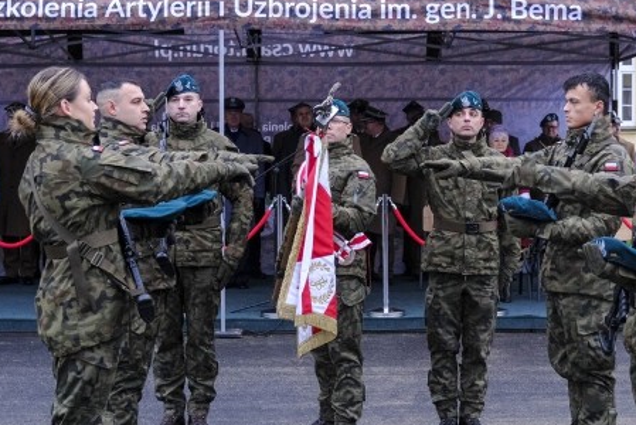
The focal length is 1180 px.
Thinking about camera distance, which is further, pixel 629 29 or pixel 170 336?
pixel 629 29

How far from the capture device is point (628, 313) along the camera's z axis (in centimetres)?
521

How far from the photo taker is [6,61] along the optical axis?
50.1 feet

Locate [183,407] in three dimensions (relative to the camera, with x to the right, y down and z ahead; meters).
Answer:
(-0.84, 1.22, 7.49)

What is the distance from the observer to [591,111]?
6357mm

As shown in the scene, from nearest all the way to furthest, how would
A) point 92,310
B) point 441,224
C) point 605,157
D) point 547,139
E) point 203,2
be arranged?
point 92,310 < point 605,157 < point 441,224 < point 203,2 < point 547,139

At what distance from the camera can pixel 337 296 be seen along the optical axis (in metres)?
7.09

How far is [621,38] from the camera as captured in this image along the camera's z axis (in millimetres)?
13394

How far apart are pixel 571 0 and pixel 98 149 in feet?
22.8

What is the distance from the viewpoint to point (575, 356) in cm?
632

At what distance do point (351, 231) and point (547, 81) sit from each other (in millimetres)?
8475

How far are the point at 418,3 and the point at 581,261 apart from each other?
205 inches

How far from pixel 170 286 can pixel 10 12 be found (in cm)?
511

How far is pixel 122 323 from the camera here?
521cm

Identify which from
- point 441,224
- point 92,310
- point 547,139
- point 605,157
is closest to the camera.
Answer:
point 92,310

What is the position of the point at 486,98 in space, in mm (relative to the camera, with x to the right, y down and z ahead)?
(2170, -1468, 15143)

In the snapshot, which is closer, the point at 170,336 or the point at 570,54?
the point at 170,336

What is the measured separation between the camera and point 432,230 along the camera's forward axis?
758 centimetres

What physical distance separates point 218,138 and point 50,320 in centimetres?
285

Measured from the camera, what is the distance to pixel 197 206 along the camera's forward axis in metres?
5.60

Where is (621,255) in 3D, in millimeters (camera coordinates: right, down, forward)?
(1208, 172, 4675)

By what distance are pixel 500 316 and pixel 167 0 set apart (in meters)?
4.52

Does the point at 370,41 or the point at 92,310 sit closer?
the point at 92,310
